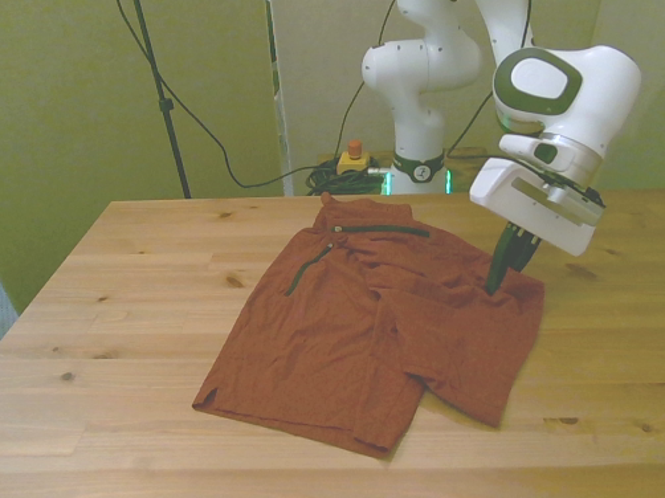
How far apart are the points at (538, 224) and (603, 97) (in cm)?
17.6
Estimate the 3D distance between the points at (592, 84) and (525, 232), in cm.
20.4
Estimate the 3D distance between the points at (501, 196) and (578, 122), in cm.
13.5
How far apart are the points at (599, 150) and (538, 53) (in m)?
0.146
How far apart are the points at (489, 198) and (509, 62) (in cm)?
18.5
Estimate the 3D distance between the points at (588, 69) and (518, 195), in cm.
18.0
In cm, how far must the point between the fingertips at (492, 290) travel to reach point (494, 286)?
1.6
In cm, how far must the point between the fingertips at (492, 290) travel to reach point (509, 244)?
7.1
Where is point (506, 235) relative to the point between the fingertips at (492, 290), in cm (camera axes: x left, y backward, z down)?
-1.5, 1.5, -7.8
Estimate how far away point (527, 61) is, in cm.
66.6
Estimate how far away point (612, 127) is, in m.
0.652
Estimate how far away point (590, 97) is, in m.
0.649
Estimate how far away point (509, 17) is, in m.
0.784
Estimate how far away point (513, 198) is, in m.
0.665
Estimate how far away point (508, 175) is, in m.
0.646
